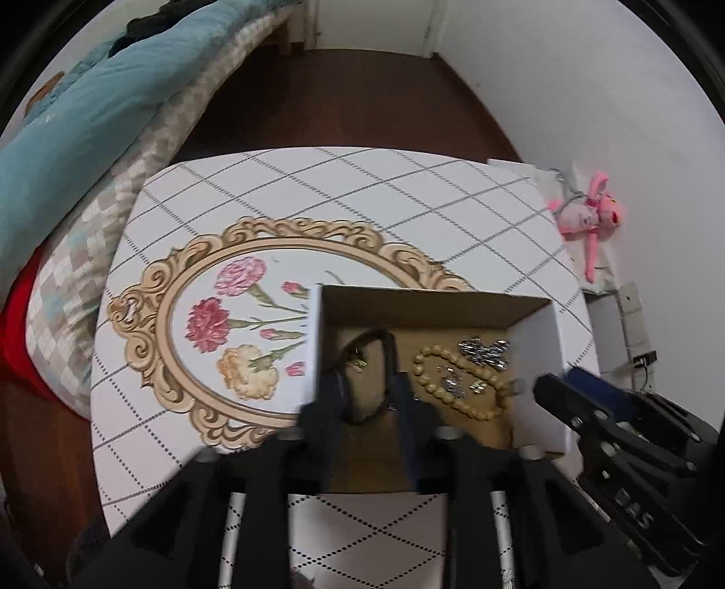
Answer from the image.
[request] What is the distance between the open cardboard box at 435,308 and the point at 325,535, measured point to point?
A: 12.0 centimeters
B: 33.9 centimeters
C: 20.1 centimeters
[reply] C
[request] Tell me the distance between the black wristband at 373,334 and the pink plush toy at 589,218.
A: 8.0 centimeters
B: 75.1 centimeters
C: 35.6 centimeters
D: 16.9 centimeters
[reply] B
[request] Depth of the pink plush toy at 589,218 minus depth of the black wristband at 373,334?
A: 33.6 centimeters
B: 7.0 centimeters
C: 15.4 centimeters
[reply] A
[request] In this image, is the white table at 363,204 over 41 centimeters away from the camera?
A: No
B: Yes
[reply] A
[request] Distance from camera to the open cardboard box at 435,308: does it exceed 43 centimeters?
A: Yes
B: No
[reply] B
